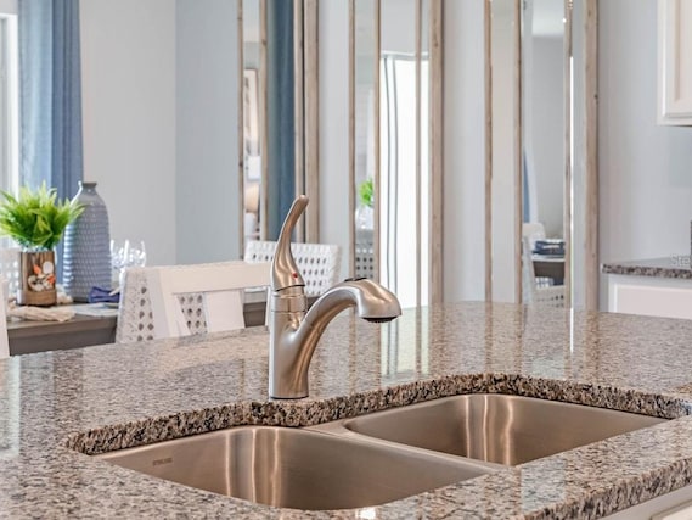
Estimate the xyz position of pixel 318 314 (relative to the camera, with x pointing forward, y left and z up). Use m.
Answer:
(1.50, 0.04, -0.08)

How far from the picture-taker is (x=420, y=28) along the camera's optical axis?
5.01m

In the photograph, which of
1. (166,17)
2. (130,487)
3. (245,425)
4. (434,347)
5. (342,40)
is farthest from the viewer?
(166,17)

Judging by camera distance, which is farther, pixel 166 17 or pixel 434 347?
pixel 166 17

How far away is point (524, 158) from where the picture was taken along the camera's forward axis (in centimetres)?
460

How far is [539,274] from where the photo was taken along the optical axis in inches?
182

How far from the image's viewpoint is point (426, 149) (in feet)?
16.7

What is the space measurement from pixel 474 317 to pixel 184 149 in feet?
14.2

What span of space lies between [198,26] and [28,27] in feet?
3.15

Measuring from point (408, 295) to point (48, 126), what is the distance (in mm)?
2227

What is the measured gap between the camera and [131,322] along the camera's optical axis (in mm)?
3320

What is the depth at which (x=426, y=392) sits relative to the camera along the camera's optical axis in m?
1.68

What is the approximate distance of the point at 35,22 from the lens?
19.4 feet

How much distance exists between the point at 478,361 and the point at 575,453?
599 millimetres

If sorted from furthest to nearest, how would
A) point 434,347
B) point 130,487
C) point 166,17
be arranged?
point 166,17, point 434,347, point 130,487

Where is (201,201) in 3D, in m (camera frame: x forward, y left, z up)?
(6.34, 0.84, 0.34)

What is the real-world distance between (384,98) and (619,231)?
134 cm

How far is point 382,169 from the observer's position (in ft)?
17.1

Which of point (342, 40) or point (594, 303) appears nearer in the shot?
point (594, 303)

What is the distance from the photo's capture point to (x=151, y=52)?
644 centimetres

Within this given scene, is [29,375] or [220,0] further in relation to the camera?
[220,0]

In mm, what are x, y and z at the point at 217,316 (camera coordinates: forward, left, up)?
(2600, 305, -133)

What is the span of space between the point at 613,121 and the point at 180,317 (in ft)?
8.31
